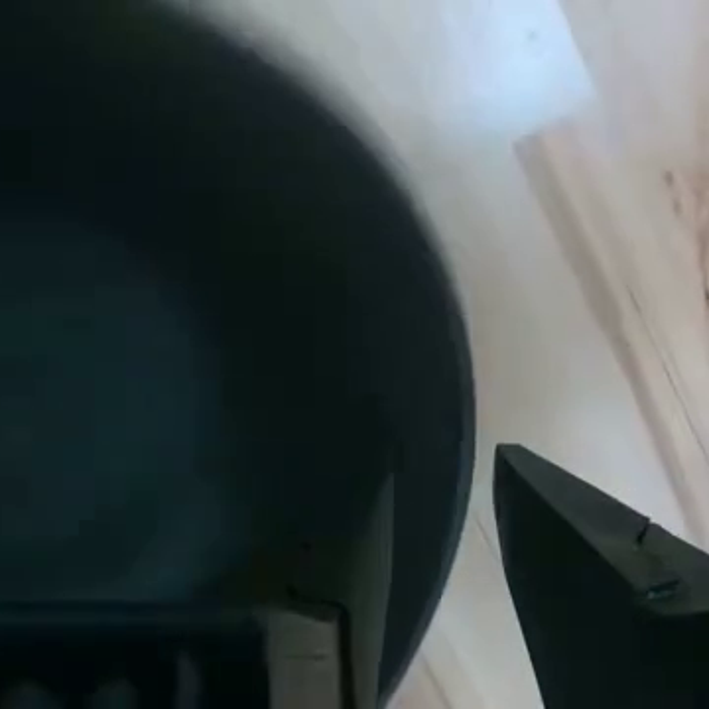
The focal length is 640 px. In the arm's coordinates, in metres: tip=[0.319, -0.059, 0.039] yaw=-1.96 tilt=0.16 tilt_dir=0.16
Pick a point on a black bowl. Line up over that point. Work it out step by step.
Black bowl: at (113, 361)
Where the gripper would land: (440, 389)
Gap right in the picture ≈ -0.080 m
Gap up in the picture ≈ 0.006 m
Picture right, in the arm's axes = (cos(yaw), sin(yaw)) = (cos(-1.96), sin(-1.96)) = (-0.379, -0.925)
Picture up, in the arm's axes = (-sin(yaw), cos(yaw)) = (0.925, -0.379)
Move = gap right × picture right + gap up × picture up = -0.080 × (-0.379, -0.925) + 0.006 × (0.925, -0.379) = (0.036, 0.072) m
Goal = tip + move = (0.319, -0.059) + (0.036, 0.072) = (0.355, 0.013) m
Distance to move = √(0.036² + 0.072²) = 0.080 m
Lined up before the move (within 0.02 m)? 0.080 ≥ 0.02, so no
